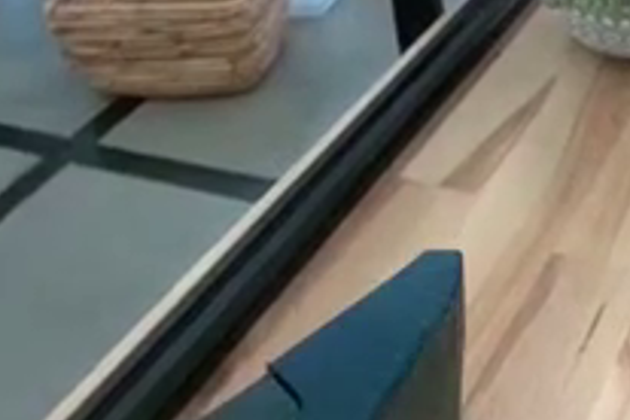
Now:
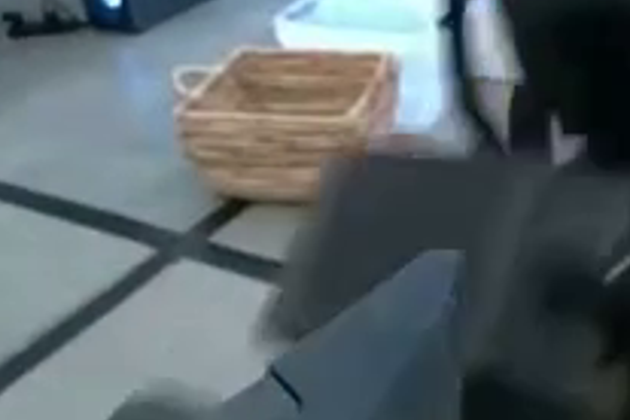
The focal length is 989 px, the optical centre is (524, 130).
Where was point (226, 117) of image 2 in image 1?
[104, 9]
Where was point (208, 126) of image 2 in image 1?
[84, 20]
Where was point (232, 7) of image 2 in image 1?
out of view
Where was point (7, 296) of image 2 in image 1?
out of view
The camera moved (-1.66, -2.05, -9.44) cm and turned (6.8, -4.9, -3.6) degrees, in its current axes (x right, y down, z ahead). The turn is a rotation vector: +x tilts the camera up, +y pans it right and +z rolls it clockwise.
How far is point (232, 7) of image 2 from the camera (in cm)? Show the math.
In image 1: out of view, so can't triangulate
Depth by eye ≈ 349.7 cm
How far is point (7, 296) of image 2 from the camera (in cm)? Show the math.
In image 1: out of view, so can't triangulate
Depth by eye ≈ 202.6 cm
